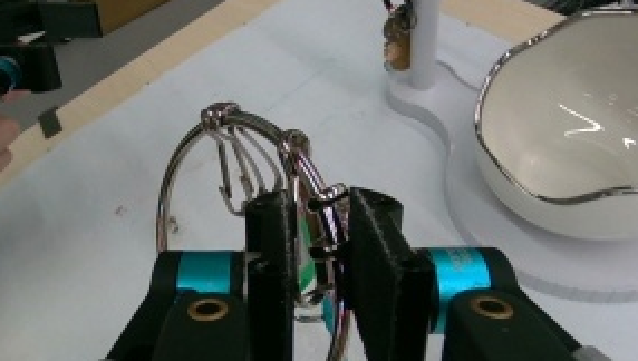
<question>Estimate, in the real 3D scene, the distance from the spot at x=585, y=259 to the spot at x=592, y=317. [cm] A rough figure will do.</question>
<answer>Approximately 3 centimeters</answer>
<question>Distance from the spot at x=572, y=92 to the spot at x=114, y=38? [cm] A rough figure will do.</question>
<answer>Approximately 168 centimeters</answer>
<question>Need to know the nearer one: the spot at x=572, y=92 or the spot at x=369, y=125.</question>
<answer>The spot at x=572, y=92</answer>
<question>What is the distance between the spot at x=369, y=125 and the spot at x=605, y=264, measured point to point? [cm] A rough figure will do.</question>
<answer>Approximately 20 centimeters</answer>
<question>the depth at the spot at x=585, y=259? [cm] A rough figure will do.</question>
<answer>Approximately 31 centimeters</answer>
